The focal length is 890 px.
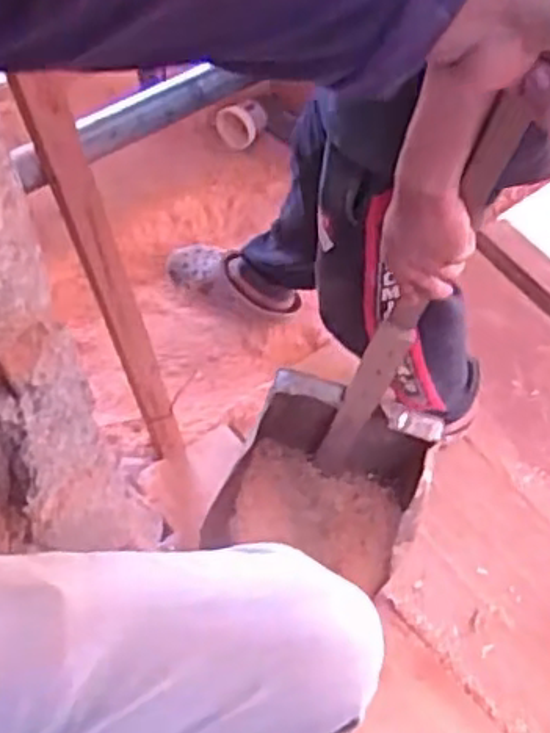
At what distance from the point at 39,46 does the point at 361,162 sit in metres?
0.648

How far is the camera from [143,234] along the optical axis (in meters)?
1.894

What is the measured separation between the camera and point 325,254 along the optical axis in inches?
41.17

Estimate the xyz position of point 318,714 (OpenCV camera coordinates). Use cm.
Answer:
(2.8, 21.7, 55.1)

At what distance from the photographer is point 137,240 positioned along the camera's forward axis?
1894 millimetres

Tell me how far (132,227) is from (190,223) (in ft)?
0.391

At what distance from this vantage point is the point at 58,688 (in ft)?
1.627

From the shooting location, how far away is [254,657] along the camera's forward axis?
0.524 metres

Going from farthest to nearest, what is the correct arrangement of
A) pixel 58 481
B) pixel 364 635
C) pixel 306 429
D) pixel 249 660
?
pixel 306 429
pixel 58 481
pixel 364 635
pixel 249 660

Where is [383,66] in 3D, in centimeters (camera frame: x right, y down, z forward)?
(4.3, -11.8, 34.8)

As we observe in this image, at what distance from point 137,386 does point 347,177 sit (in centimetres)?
53.8

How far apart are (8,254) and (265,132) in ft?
4.999

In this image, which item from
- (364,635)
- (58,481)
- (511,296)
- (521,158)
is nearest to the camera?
(364,635)

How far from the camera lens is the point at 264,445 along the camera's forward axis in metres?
1.383

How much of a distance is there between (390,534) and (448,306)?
0.332 m

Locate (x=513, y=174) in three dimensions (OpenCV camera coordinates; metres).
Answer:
(0.246, -0.198, 0.899)

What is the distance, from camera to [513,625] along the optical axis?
1421mm

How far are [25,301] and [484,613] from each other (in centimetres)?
98.0

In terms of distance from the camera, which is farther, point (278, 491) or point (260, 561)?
point (278, 491)

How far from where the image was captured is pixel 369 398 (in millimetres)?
1167

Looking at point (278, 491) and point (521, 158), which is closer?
point (521, 158)

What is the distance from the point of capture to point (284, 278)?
1.608 metres

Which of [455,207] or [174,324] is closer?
[455,207]
